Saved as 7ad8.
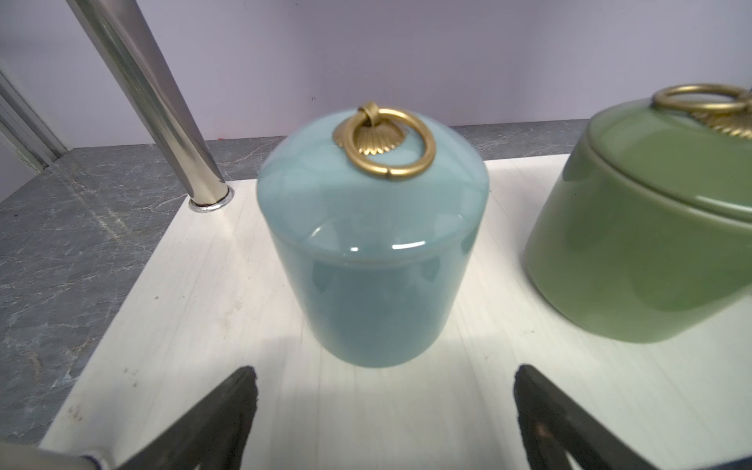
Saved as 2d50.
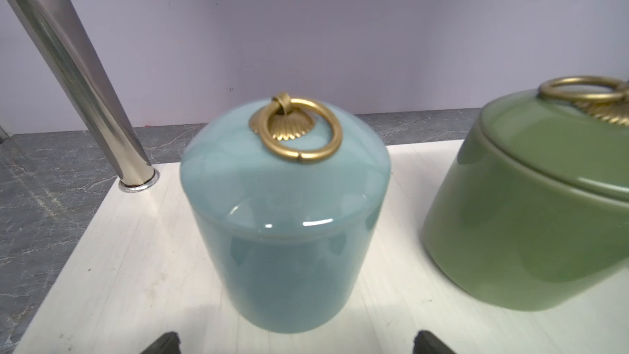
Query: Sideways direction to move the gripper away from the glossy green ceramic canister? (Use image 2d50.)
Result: left
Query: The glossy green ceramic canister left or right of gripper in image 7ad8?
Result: right
